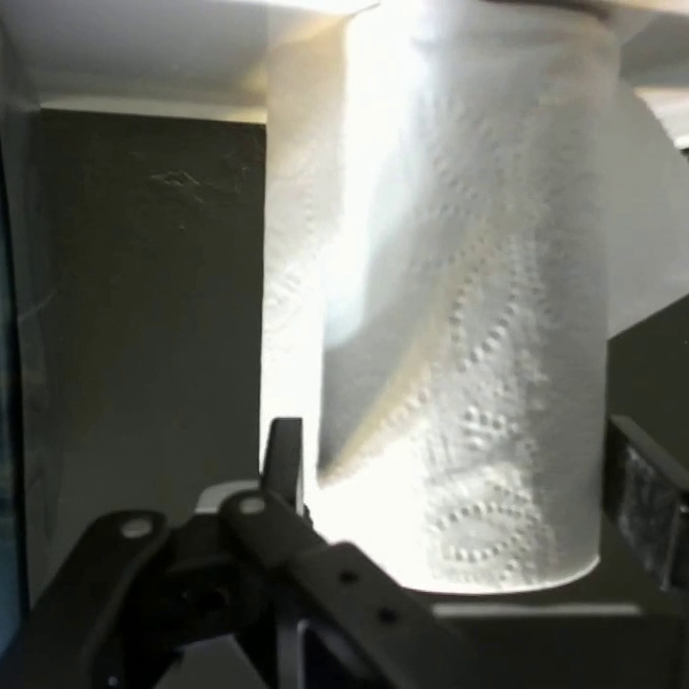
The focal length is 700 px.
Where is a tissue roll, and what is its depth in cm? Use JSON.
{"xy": [455, 194], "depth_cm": 12.8}
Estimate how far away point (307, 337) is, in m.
0.168
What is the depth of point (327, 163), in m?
0.153
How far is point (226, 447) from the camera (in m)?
0.293
